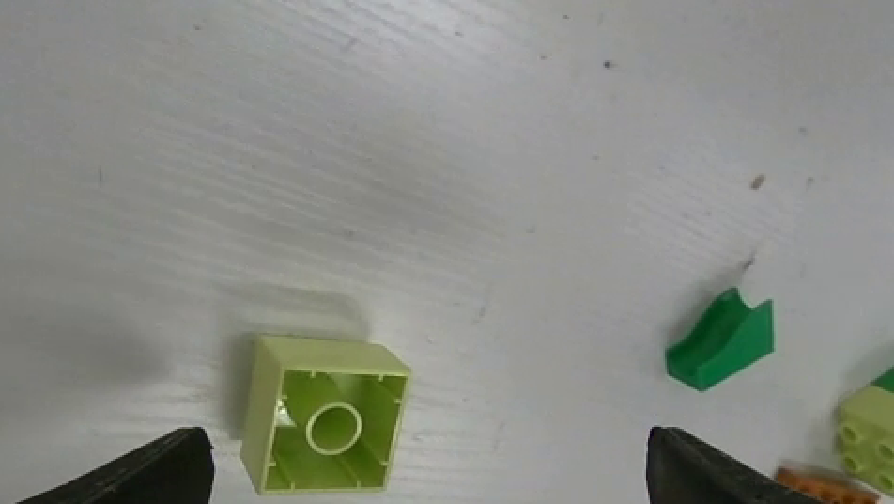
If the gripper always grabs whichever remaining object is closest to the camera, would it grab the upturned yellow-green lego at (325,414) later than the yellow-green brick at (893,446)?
no
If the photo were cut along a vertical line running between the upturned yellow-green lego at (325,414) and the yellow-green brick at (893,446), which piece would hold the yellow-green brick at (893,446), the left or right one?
right
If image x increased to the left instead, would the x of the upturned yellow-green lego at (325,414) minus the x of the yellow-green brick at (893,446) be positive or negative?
positive
